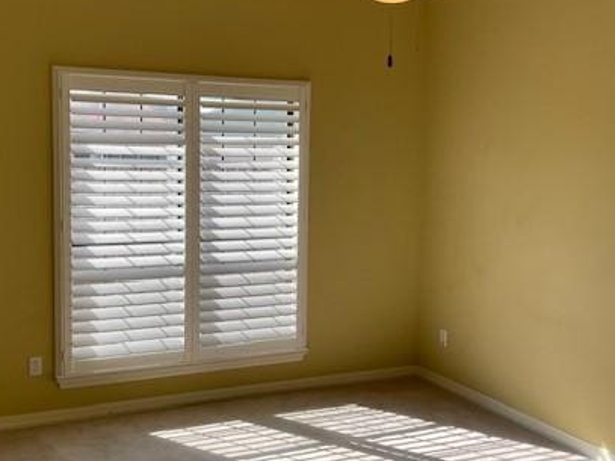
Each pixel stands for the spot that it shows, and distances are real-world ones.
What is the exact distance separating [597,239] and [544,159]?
57 centimetres

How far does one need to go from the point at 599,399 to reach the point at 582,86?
1.64 m

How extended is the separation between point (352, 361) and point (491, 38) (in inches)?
90.2

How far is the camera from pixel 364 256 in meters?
5.28

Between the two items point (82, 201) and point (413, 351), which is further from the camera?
point (413, 351)

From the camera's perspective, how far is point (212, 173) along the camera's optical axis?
182 inches

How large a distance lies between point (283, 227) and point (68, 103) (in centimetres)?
152

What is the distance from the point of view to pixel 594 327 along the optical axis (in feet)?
13.5

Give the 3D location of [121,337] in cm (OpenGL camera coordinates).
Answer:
(-108, -62, -446)

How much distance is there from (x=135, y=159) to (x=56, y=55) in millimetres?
710

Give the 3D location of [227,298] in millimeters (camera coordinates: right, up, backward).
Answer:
(-496, -420, -4766)

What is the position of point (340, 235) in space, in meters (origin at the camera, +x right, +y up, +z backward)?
(0.22, -0.03, -5.17)

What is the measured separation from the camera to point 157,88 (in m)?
4.41

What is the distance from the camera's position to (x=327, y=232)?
512 centimetres

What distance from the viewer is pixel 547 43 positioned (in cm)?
433

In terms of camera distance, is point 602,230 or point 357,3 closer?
point 602,230

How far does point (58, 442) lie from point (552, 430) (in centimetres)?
272

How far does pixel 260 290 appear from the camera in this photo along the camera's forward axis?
4888 mm

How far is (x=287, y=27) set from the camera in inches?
191

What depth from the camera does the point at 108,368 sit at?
444 centimetres
